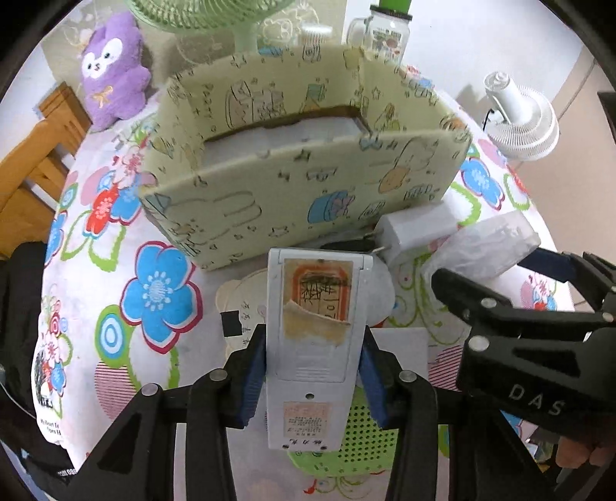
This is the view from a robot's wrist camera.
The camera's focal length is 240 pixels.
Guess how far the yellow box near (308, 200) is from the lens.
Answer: The depth is 12.4 cm.
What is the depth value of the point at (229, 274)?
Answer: It's 17.2 cm away.
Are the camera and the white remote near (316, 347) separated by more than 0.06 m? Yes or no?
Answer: yes
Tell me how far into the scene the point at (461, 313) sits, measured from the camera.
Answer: 9.0 cm.
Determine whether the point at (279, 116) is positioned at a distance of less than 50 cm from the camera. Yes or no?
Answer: yes
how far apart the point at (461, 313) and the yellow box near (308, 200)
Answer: They're about 9.6 cm apart.
